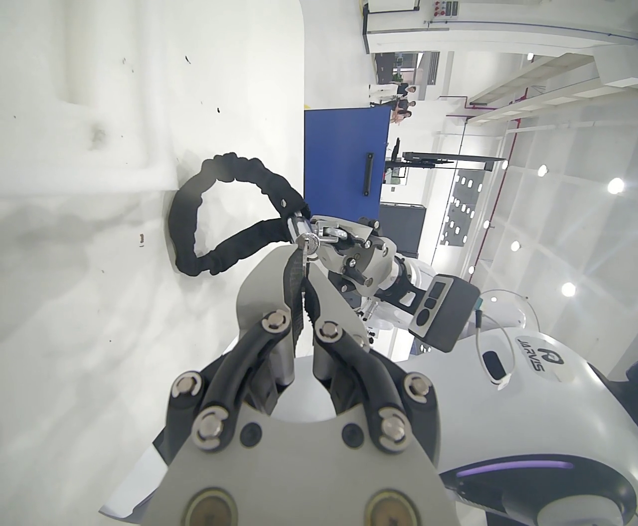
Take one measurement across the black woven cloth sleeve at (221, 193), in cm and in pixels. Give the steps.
Physical size ≈ 10.9 cm
Endpoints: (205, 160), (251, 254)
Apparent size = sqrt((251 - 205)^2 + (254 - 160)^2) = 105 px
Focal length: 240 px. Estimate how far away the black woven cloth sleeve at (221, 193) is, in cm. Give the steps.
Distance = focal length * physical size / apparent size = 240 * 10.9 / 105 = 24.9 cm
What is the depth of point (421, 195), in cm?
561.3
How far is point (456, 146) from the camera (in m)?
5.769
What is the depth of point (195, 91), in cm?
24.6
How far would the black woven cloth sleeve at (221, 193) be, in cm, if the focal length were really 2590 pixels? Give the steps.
Distance = focal length * physical size / apparent size = 2590 * 10.9 / 105 = 268.9 cm
